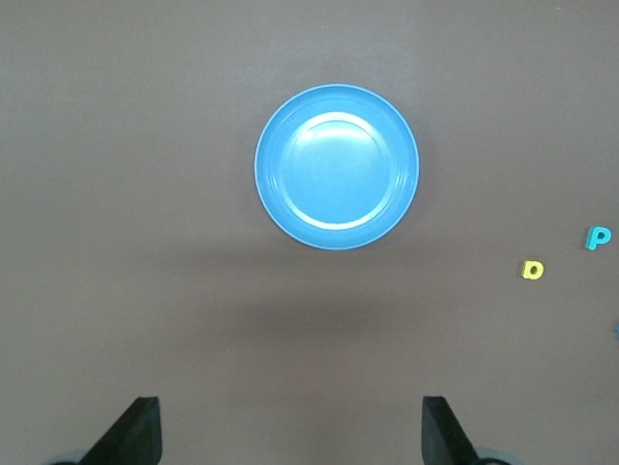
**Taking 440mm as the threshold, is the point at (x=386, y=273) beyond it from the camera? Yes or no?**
Yes.

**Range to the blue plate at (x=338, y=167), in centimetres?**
55.2

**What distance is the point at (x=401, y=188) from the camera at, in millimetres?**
546

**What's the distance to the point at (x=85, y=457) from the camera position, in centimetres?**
11.6

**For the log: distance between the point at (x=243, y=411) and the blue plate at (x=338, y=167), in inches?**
14.1

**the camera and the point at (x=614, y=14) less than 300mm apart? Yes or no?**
No.

